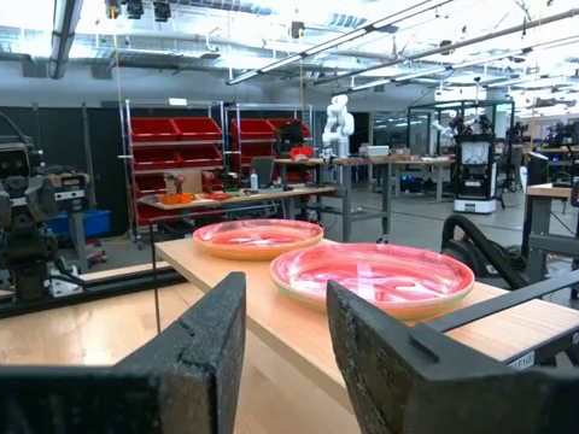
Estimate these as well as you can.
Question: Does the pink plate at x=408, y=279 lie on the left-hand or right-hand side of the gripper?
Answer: Right.

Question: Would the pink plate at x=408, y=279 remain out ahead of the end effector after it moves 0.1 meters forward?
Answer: Yes.

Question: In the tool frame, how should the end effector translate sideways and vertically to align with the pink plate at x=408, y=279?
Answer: Right by 0.122 meters, then down by 0.100 meters.

